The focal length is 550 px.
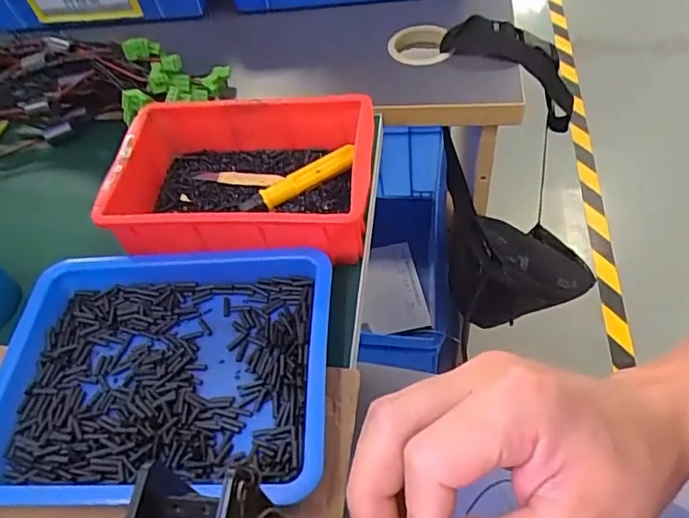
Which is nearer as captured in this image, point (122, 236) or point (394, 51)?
point (122, 236)

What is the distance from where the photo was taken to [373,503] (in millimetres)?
206

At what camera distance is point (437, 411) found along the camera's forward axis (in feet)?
0.696

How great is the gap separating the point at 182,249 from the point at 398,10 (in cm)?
42.2

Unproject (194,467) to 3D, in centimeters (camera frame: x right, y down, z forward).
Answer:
(-8.7, 12.1, 32.0)

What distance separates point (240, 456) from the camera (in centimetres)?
32.6

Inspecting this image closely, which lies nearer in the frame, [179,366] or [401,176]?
[179,366]

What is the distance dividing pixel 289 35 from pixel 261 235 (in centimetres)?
41.7

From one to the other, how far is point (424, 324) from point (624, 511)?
0.936m

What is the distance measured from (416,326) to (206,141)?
73.5 centimetres

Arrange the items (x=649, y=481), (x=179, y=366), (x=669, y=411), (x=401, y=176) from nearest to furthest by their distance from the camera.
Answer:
1. (x=649, y=481)
2. (x=669, y=411)
3. (x=179, y=366)
4. (x=401, y=176)

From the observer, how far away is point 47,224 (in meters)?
0.503

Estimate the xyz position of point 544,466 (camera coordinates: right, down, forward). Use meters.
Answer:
(0.072, 0.075, 0.197)

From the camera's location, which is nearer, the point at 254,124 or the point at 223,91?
the point at 254,124

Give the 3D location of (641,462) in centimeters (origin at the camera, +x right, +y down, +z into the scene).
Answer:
(10.9, 7.5, 20.2)

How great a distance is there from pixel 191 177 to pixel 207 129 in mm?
43

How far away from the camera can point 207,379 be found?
1.189ft

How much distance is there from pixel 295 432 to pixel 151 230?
177 millimetres

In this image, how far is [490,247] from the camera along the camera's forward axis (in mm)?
643

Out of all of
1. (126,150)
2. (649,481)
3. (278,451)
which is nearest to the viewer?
(649,481)

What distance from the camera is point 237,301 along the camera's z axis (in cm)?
39.8

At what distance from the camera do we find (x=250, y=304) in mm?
395

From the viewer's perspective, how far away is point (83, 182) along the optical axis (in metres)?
0.517
